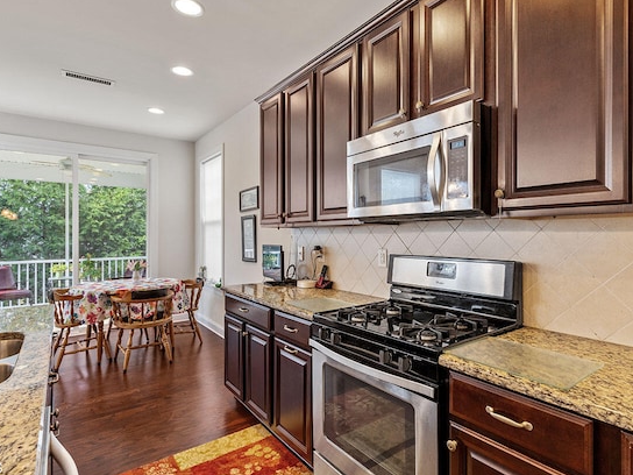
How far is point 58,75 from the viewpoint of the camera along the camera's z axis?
3.41 meters

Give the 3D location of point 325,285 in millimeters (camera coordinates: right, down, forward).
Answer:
(70, 360, 2746)

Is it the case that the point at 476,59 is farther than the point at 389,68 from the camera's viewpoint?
No

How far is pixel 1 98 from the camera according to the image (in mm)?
4052

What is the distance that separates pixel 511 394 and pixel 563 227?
0.81 m

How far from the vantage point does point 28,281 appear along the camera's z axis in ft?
15.9

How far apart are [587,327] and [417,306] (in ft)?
2.54

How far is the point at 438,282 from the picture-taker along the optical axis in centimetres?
190

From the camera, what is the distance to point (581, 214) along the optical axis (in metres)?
1.22

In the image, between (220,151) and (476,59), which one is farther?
(220,151)

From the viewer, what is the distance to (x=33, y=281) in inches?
191

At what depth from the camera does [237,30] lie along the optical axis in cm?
258

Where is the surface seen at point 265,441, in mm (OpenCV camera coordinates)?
(-315, 1289, 2342)

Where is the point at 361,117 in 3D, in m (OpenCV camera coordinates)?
(0.25, -0.67, 2.05)

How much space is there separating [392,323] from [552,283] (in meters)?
0.70

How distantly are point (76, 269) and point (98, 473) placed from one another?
3.59m

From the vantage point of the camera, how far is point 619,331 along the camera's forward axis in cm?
133

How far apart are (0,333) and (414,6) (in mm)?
2250

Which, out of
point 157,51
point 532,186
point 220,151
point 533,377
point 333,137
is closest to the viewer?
point 533,377

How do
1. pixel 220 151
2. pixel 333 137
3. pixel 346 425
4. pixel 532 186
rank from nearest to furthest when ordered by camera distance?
pixel 532 186, pixel 346 425, pixel 333 137, pixel 220 151

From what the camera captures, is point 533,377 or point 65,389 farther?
point 65,389

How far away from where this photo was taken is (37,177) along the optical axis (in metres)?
4.82

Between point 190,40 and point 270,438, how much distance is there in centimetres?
279
